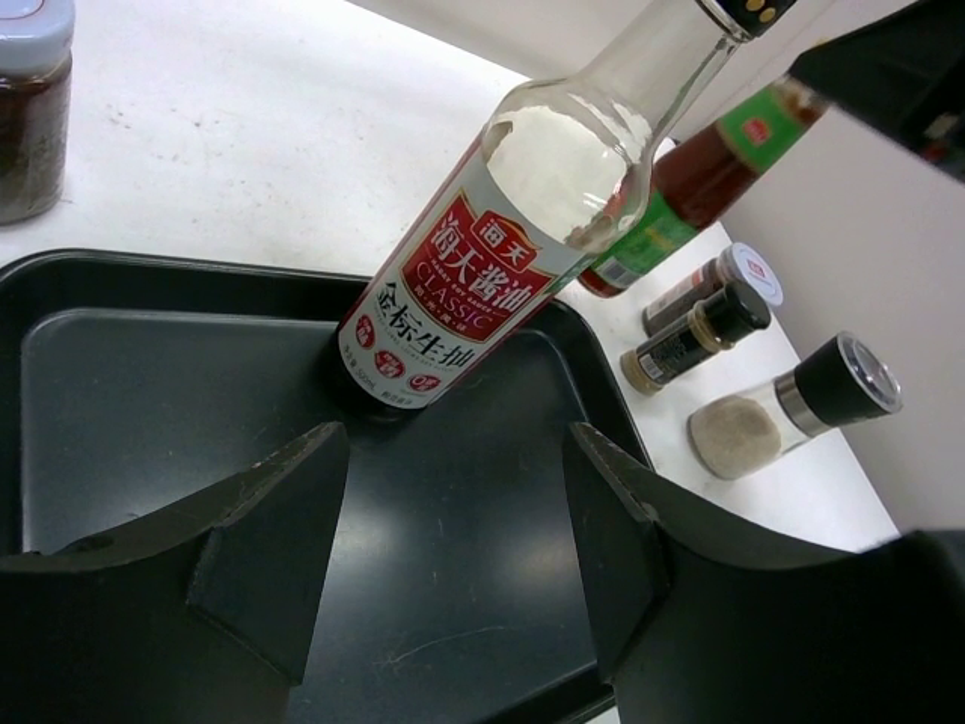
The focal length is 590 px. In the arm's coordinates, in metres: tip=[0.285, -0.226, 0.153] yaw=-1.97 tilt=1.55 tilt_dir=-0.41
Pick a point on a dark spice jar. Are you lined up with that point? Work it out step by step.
Dark spice jar: at (35, 26)
Where the gripper would land if lowered straight down: (273, 584)
Offset right in the image ≈ -0.143 m
Offset up in the image ≈ 0.134 m
Image right, in the arm's axes = (cos(yaw), sin(yaw)) = (cos(-1.97), sin(-1.97)) = (-0.389, -0.921)
Image up, in the arm's axes = (-sin(yaw), cos(yaw)) = (0.921, -0.389)
Move = offset right × image right + offset up × image up = -0.143 × (-0.389, -0.921) + 0.134 × (0.921, -0.389) = (0.179, 0.080) m
Target = tip + move = (0.285, -0.226) + (0.179, 0.080) = (0.464, -0.146) m
Length of the move = √(0.179² + 0.080²) = 0.196 m
Lined up (within 0.02 m)? 0.196 ≥ 0.02, so no
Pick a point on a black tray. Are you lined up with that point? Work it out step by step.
Black tray: at (156, 376)
Where the gripper would land if lowered straight down: (273, 584)
Offset right in the image ≈ -0.069 m
Offset up in the image ≈ 0.077 m
Image right, in the arm's axes = (cos(yaw), sin(yaw)) = (cos(-1.97), sin(-1.97)) = (-0.389, -0.921)
Image up, in the arm's axes = (-sin(yaw), cos(yaw)) = (0.921, -0.389)
Move = offset right × image right + offset up × image up = -0.069 × (-0.389, -0.921) + 0.077 × (0.921, -0.389) = (0.098, 0.034) m
Target = tip + move = (0.285, -0.226) + (0.098, 0.034) = (0.383, -0.192) m
Length of the move = √(0.098² + 0.034²) = 0.104 m
Lined up (within 0.02 m)? 0.104 ≥ 0.02, so no
